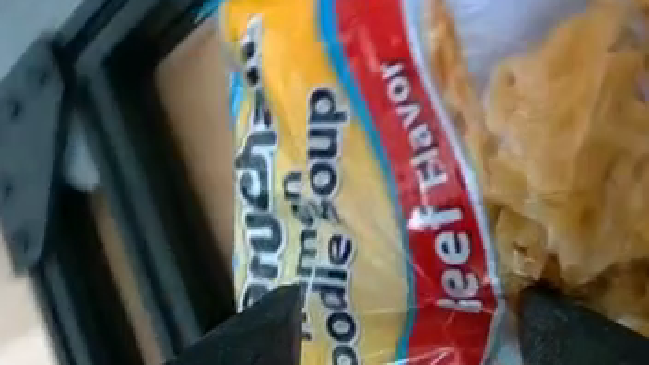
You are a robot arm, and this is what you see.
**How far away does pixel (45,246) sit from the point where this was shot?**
6.9 in

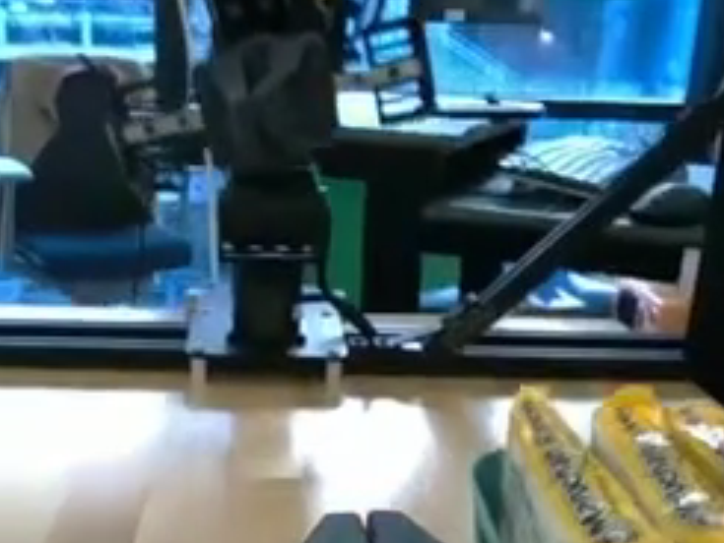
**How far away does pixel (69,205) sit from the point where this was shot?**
114.7 in

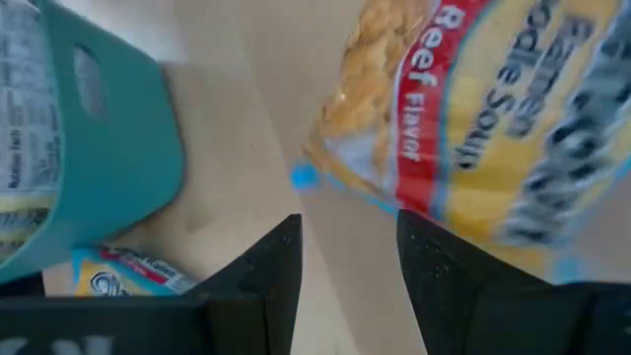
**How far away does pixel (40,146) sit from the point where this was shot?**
6.1 in

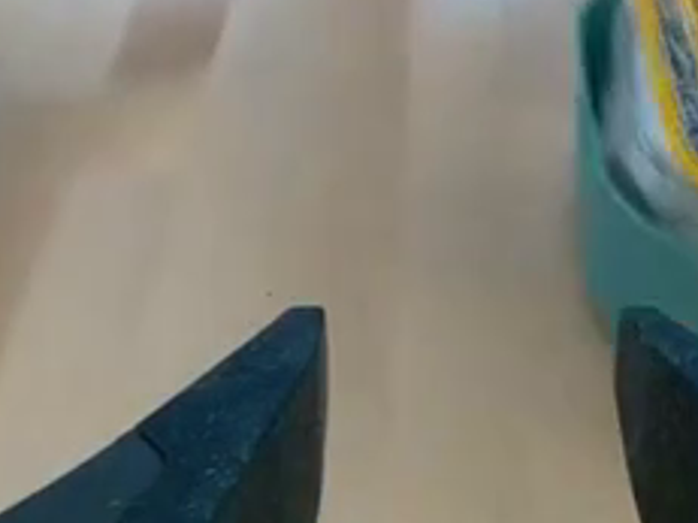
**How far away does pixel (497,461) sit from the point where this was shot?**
13.1 in

